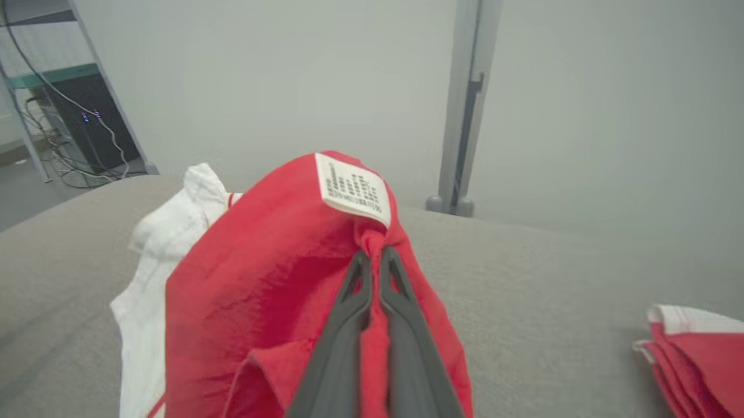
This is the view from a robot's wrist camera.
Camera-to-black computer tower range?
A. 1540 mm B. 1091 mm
A. 1540 mm
